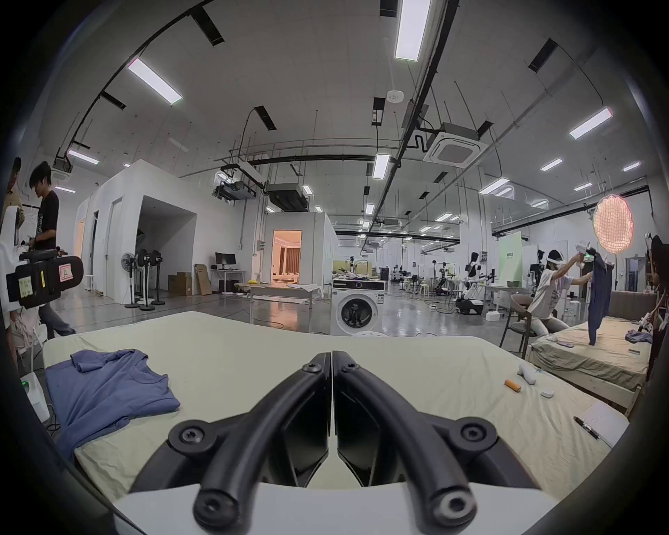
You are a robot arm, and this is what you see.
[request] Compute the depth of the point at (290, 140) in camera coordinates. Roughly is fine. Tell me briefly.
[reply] The depth is 19 ft.
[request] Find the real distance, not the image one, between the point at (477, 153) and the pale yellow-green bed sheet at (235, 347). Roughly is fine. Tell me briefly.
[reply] I get 15 ft.
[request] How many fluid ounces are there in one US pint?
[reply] There are 16 US fluid ounces in one US pint.
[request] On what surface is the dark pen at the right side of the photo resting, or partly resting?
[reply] The dark pen is on the bed nearest to the camera, beside a pale flat item.
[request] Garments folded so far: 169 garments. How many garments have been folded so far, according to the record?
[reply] A total of 169 garments have been folded so far.
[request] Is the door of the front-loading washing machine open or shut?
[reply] Shut
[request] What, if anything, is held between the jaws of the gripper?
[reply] Nothing
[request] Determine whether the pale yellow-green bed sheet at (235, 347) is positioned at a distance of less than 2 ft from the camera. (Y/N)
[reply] N
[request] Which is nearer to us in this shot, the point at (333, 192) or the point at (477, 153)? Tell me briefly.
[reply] It's the point at (477, 153).
